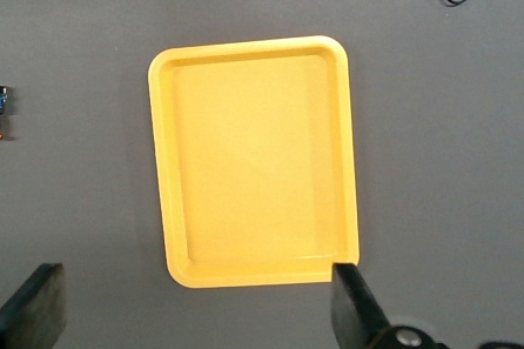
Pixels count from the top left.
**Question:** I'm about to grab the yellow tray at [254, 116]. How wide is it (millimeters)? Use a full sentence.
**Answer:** The real-world width of the yellow tray at [254, 116] is close to 263 millimeters.

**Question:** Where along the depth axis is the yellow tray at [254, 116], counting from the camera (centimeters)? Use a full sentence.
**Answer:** Seen from the camera, the yellow tray at [254, 116] lies at a depth of 63.6 centimeters.

